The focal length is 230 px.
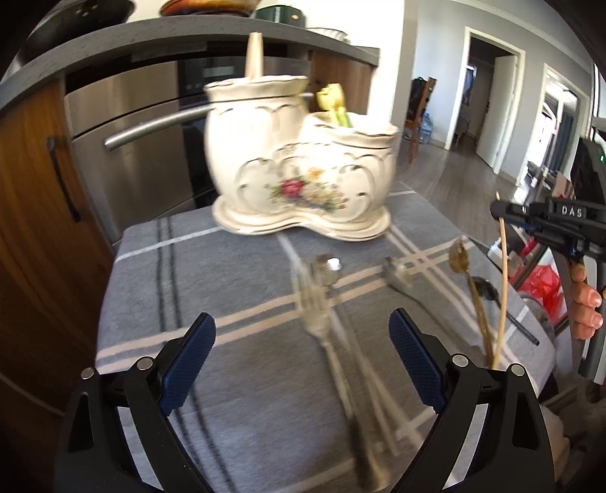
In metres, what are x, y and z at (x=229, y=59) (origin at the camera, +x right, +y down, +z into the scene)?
(-0.144, -0.375, 0.327)

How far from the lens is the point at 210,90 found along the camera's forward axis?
138 millimetres

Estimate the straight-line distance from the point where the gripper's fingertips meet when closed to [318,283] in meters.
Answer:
0.067

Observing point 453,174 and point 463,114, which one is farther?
point 463,114

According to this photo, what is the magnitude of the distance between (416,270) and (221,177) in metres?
0.201

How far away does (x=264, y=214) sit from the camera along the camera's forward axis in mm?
209

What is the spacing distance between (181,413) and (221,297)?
3.88 inches

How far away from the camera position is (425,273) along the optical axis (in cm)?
20.8

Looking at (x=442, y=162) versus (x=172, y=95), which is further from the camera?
(x=442, y=162)

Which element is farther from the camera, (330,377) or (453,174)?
(453,174)

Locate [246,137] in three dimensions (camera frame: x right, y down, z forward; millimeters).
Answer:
(-41, -82, 152)

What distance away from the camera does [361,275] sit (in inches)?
8.06

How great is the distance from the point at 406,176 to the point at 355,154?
5.739 feet

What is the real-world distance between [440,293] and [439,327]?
0.129 feet

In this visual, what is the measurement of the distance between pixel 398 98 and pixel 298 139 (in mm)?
947

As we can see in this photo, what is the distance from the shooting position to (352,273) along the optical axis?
0.675ft

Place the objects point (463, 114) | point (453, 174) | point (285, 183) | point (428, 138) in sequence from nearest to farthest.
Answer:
1. point (285, 183)
2. point (453, 174)
3. point (428, 138)
4. point (463, 114)

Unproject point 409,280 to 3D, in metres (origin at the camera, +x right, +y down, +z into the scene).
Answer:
(0.097, 0.027, 0.198)

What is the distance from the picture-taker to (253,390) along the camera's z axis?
0.414 ft

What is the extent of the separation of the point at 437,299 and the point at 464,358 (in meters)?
0.136

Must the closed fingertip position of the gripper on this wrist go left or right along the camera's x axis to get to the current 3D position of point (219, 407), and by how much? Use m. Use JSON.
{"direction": "left", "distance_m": 0.052}

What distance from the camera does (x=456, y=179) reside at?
1.796 m

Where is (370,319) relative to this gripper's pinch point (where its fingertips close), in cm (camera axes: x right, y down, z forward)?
(5.3, 1.9, 4.1)

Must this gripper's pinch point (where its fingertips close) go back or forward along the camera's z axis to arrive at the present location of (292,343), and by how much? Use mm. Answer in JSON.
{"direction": "forward", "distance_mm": 24}

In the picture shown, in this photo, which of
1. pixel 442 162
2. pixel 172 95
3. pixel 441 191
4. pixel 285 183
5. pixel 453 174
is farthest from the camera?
pixel 442 162

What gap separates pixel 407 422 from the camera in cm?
11.0

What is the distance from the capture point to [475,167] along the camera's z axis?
2276 millimetres
